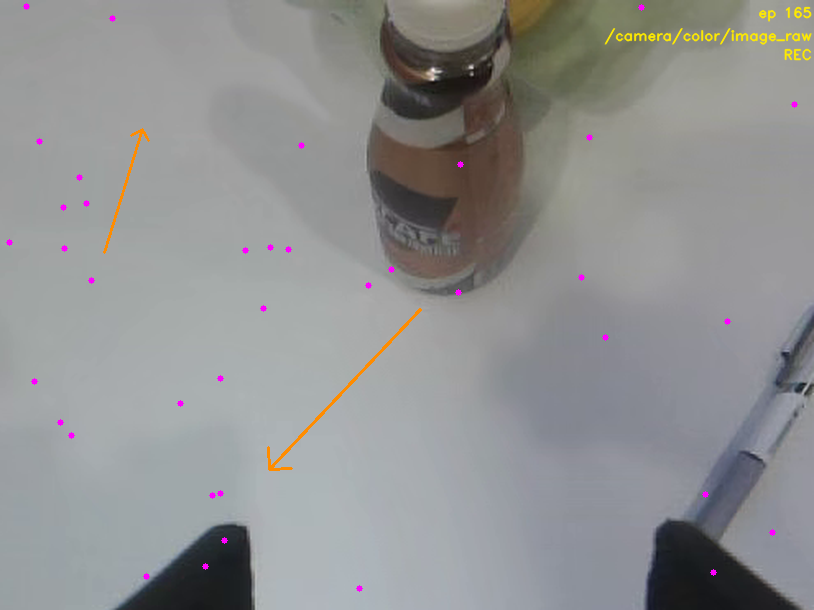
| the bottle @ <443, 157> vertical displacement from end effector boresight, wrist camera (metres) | up by 0.043 |
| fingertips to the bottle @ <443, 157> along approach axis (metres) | 0.165 |
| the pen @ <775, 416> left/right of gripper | right |
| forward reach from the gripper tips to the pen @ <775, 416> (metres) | 0.199 |
